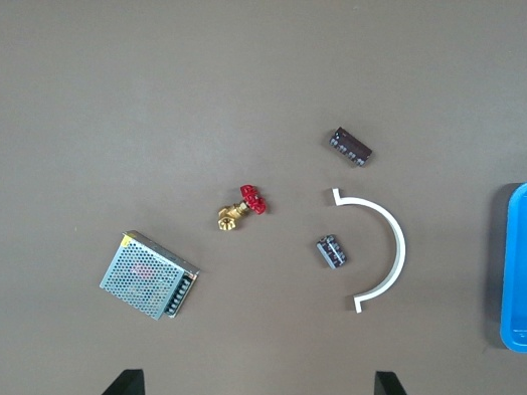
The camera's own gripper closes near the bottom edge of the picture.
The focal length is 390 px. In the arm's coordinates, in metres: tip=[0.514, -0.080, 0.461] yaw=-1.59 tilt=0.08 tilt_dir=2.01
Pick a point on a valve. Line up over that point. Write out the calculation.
Valve: at (252, 201)
Where the gripper would land: (297, 248)
Offset right in the picture ~ -0.063 m
Offset up in the picture ~ 0.077 m
Picture right, in the arm's axes = (cos(yaw), sin(yaw)) = (cos(-1.59), sin(-1.59)) = (-0.019, -1.000)
Picture up, in the arm's axes = (-sin(yaw), cos(yaw)) = (1.000, -0.019)
Move = offset right * picture right + offset up * picture up = -0.063 * (-0.019, -1.000) + 0.077 * (1.000, -0.019) = (0.078, 0.062) m
New position = tip + move = (0.514, -0.080) + (0.078, 0.062) = (0.592, -0.018) m
Length of the move = sqrt(0.078**2 + 0.062**2) = 0.100 m
Already lined up (within 0.02 m)? 0.100 >= 0.02, so no
